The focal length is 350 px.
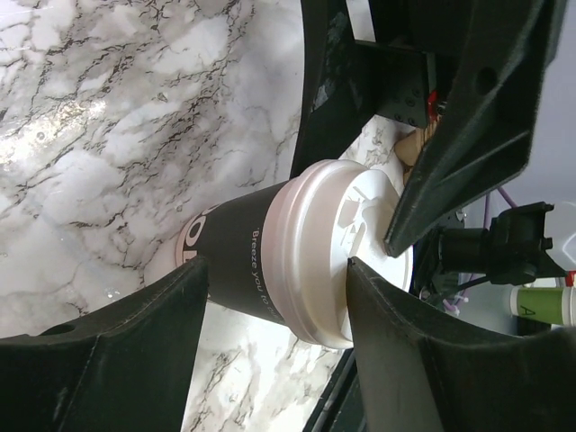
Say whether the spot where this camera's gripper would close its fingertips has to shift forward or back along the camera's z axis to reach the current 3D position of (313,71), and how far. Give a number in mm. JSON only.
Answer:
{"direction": "forward", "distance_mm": 37}

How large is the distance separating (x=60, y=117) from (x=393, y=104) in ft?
0.607

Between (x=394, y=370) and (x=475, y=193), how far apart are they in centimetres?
12.2

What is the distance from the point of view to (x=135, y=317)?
0.272 feet

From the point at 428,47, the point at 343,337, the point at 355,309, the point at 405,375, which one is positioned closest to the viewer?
the point at 405,375

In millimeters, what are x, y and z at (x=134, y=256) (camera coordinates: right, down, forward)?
(-90, 21, 204)

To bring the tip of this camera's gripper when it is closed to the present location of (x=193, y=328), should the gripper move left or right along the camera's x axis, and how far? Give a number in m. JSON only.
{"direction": "left", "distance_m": 0.028}

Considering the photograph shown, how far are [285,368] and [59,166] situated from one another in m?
0.217

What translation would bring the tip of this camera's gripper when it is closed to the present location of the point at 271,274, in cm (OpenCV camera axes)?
(-0.1, 0.3, -0.6)

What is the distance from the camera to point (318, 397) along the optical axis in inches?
12.39

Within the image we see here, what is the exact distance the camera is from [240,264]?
16.2cm

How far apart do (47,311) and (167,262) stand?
6.7cm

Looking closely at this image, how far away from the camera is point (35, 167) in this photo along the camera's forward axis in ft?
0.561

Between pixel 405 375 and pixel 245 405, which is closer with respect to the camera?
pixel 405 375

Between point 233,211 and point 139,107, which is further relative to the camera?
point 139,107

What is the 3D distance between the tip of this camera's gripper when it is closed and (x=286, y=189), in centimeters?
3.3

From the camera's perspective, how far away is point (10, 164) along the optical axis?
0.164m

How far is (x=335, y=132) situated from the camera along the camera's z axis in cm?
20.8

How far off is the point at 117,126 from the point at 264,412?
0.227 meters

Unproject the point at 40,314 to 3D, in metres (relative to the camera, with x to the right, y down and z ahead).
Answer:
(-0.122, 0.046, 0.170)

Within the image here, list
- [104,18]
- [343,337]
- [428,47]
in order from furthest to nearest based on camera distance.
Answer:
[104,18] > [428,47] > [343,337]

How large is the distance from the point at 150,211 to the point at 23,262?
2.66 inches

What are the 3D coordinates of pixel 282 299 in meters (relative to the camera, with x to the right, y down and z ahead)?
(-0.003, 0.031, 0.140)

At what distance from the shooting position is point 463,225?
0.577 m

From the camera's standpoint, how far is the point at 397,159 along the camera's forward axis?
0.437 meters

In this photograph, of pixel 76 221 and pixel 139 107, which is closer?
pixel 76 221

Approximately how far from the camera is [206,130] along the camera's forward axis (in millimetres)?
242
